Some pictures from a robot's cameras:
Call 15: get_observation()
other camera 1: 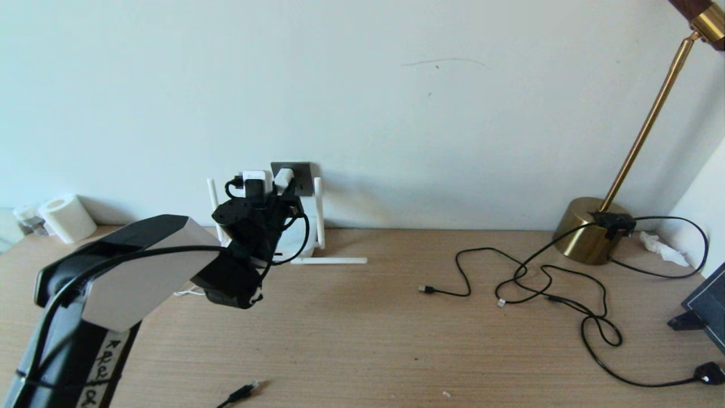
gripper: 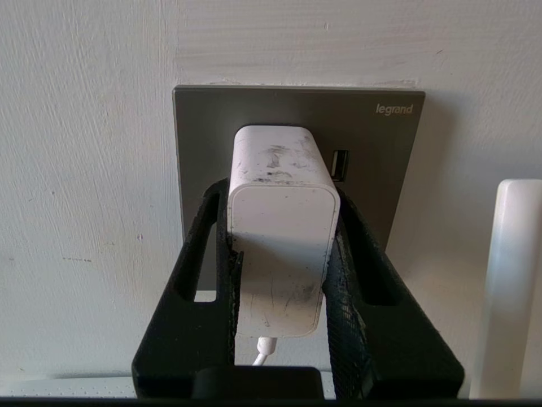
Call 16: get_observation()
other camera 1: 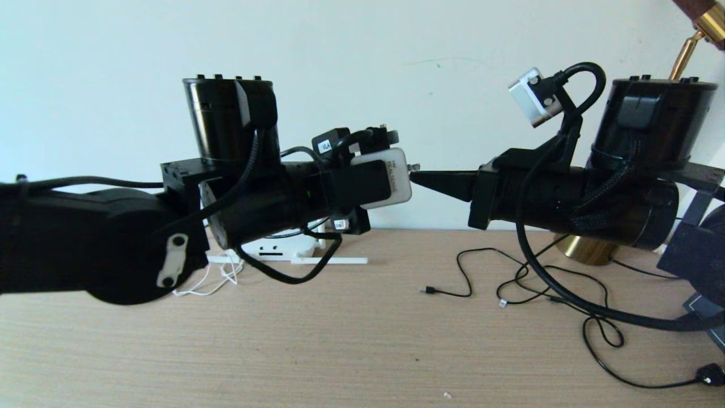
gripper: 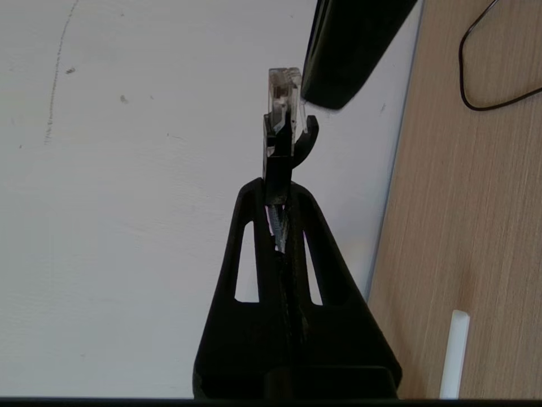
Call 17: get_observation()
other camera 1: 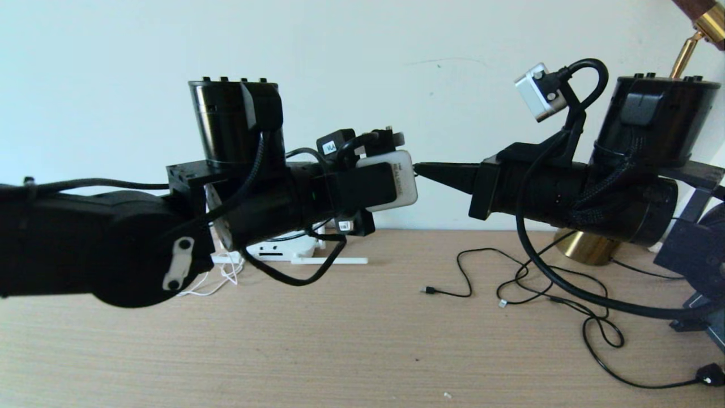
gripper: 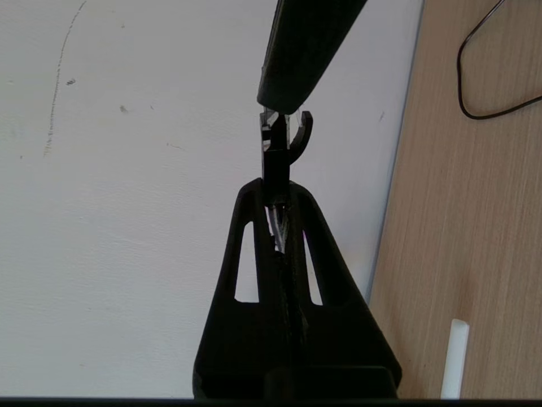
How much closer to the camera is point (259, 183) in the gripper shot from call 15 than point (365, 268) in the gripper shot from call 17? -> 370 mm
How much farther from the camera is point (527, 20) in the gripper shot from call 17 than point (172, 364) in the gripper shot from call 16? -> 67 mm
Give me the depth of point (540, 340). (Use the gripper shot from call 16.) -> 322 mm
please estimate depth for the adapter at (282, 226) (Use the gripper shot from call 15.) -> 98 mm
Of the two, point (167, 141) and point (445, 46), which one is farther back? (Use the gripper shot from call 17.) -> point (445, 46)
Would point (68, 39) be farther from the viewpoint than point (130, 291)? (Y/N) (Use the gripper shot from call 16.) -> N
